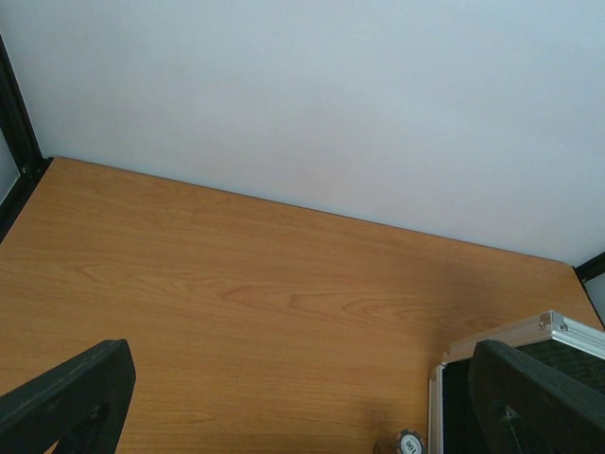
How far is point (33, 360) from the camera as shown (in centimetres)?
43.6

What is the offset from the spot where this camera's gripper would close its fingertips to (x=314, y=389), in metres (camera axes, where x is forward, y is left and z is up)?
(0.423, -0.021, -0.191)

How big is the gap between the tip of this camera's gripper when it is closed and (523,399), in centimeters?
5.0

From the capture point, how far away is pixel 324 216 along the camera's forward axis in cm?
72.6

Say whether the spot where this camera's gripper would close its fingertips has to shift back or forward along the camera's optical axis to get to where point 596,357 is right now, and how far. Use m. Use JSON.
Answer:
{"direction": "forward", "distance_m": 0.303}

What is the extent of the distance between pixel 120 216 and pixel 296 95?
335 millimetres

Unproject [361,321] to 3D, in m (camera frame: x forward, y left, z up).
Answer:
(0.608, -0.103, -0.152)

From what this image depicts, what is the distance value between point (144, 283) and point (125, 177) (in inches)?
8.26

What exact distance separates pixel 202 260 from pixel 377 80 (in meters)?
0.372

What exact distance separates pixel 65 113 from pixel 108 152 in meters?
0.084

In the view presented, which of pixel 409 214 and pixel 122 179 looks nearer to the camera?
pixel 122 179

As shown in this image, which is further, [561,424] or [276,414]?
[276,414]

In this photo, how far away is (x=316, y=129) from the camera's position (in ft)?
1.877

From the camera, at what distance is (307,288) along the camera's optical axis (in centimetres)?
61.4

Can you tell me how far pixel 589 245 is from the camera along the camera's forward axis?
0.822 metres

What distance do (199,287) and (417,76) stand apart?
17.02 inches

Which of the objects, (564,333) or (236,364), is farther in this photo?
(236,364)

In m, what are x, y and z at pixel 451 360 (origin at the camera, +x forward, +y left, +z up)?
(0.550, -0.228, -0.198)

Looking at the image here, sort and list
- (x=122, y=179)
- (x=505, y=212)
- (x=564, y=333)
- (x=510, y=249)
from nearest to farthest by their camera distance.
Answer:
(x=564, y=333), (x=122, y=179), (x=505, y=212), (x=510, y=249)

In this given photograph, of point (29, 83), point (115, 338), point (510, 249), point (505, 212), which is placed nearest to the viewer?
point (115, 338)

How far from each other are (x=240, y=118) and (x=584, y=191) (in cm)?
64.0

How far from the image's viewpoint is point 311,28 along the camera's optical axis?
0.450 m

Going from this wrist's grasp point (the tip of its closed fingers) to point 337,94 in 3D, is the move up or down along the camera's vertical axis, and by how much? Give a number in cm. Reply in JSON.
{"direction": "up", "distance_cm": 22.5}

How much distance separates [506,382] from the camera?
3.15 inches

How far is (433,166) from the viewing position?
0.634 m

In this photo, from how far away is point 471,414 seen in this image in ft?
1.769

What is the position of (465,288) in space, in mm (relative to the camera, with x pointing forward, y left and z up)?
(726, -329, -117)
